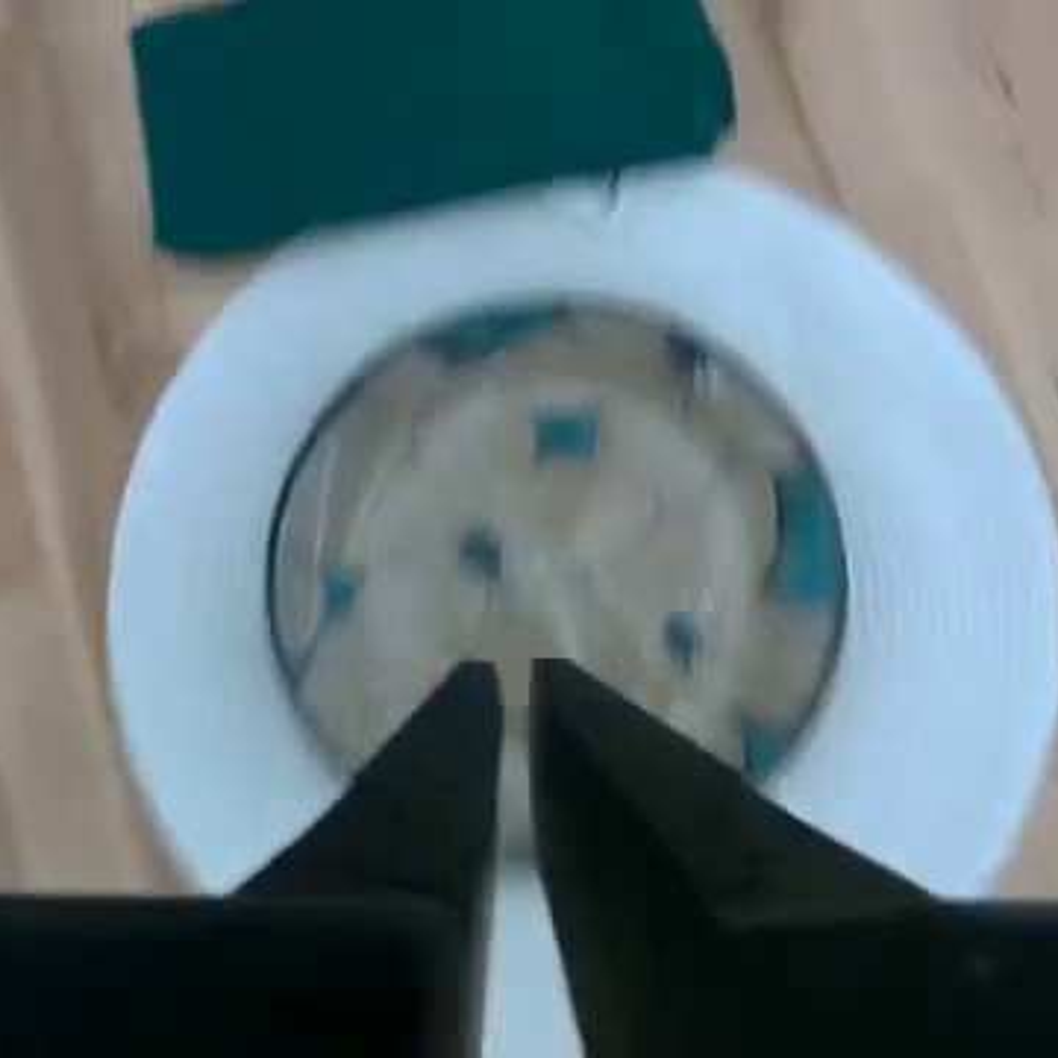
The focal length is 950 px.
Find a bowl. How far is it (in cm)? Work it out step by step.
Pixel: (559, 545)
Opposite edges: (276, 649), (825, 482)
Span in the image = sqrt((825 - 276)^2 + (649 - 482)^2) = 574 px
True span: about 21.3 cm
Depth = focal length * true span / span in the image = 950 * 21.3 / 574 = 35.3 cm
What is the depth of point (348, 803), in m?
0.069
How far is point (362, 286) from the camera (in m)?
0.398
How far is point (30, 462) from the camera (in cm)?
40.9
